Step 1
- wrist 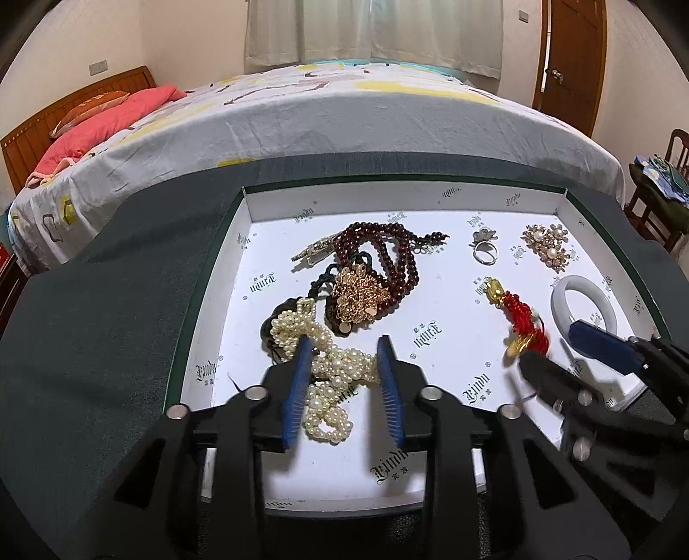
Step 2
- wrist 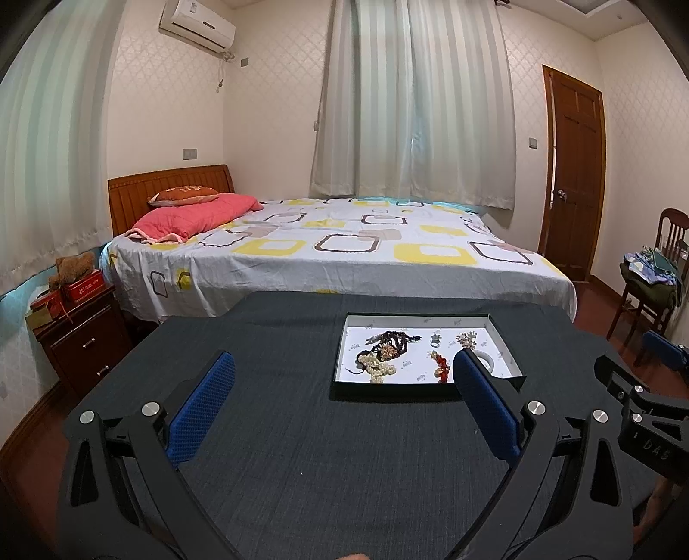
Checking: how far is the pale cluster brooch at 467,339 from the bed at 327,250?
54.0 centimeters
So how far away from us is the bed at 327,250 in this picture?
88.1 centimeters
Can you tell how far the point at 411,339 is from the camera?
52.3 centimeters
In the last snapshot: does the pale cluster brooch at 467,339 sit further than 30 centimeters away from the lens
yes
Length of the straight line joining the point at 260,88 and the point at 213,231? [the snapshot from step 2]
156.3 centimeters
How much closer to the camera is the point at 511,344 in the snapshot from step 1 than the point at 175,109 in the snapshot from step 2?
125.1 centimeters
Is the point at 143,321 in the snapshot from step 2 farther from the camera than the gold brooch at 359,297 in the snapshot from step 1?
yes
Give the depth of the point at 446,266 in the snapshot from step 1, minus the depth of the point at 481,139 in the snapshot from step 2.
-147.8 centimeters
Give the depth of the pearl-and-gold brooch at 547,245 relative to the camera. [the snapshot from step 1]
17.5 centimeters
